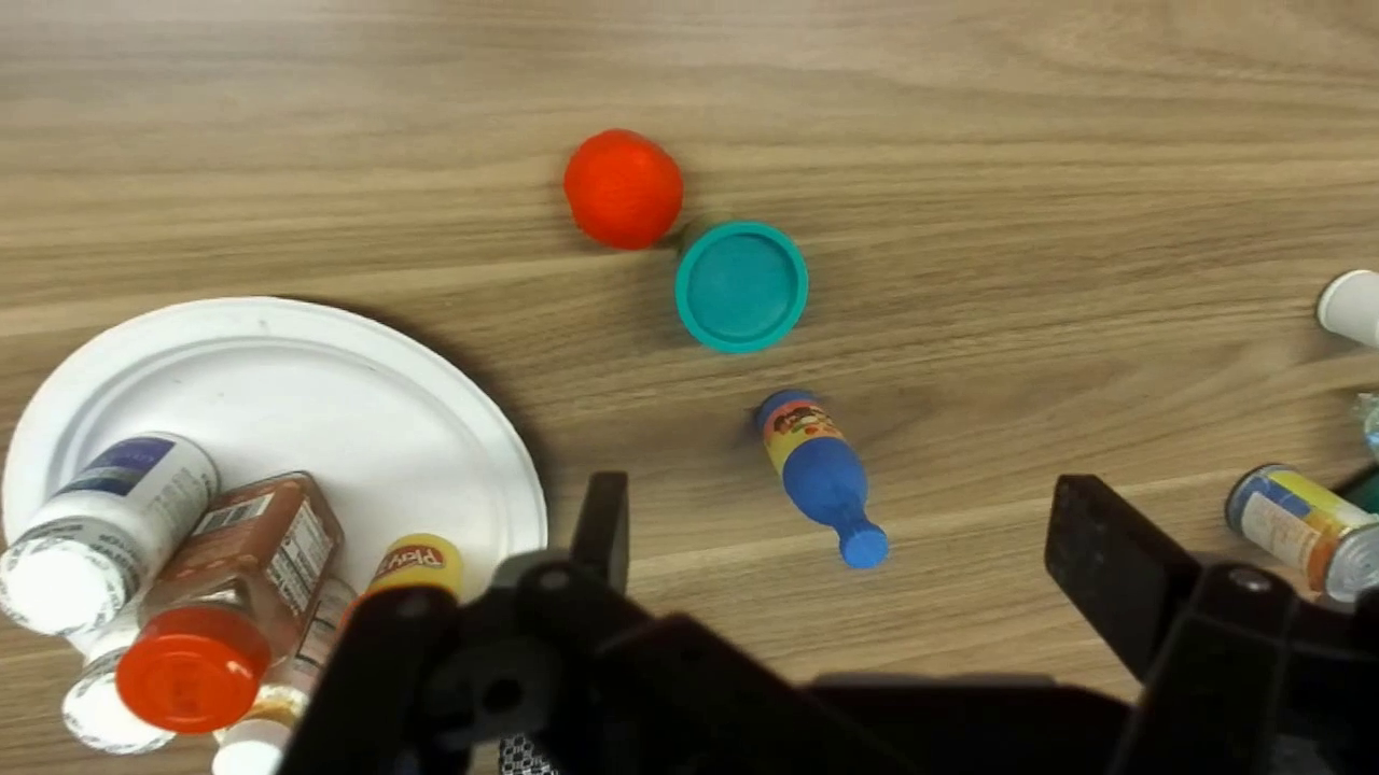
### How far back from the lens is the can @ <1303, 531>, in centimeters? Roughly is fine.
39cm

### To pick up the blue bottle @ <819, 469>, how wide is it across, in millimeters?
32mm

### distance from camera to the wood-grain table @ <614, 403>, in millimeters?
366mm

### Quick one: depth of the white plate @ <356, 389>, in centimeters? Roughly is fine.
34cm

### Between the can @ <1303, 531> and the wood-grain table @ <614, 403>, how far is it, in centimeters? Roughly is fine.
34cm

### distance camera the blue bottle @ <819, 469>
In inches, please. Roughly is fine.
12in

